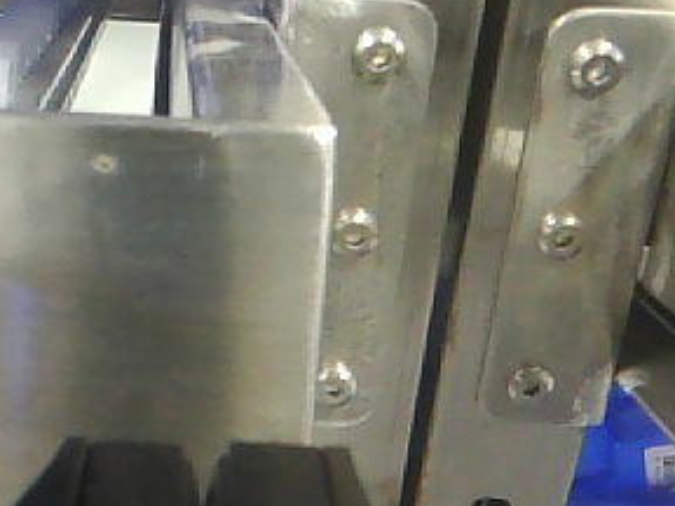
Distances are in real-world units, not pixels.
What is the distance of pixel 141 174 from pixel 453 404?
20.5 centimetres

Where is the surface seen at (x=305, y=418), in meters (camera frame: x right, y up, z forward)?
(-0.005, -0.027, 0.192)

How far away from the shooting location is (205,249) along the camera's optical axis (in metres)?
0.177

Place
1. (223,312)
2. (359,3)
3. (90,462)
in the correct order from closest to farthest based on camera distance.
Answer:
1. (90,462)
2. (223,312)
3. (359,3)

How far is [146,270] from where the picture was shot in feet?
0.581

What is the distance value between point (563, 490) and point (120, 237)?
0.242 metres

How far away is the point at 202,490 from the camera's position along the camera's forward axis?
0.605ft

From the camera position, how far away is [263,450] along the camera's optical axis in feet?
0.392

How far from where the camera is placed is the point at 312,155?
0.175 metres

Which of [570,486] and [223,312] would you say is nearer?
[223,312]

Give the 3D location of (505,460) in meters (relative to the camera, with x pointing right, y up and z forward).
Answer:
(0.052, -0.065, 0.371)

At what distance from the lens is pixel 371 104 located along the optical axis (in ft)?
0.980

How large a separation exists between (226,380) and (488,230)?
0.157 meters

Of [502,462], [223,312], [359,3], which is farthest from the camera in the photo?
[502,462]

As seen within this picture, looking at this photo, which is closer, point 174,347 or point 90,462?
point 90,462

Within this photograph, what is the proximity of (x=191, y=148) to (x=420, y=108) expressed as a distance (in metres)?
0.138

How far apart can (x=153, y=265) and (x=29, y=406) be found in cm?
3.2

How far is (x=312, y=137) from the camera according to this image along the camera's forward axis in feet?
0.571

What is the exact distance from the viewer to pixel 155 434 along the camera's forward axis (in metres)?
0.188

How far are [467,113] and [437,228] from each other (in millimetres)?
33

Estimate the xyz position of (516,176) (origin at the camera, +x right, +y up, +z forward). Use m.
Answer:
(0.048, 0.020, 0.323)

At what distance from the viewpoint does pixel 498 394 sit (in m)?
0.354

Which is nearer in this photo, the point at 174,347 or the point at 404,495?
the point at 174,347
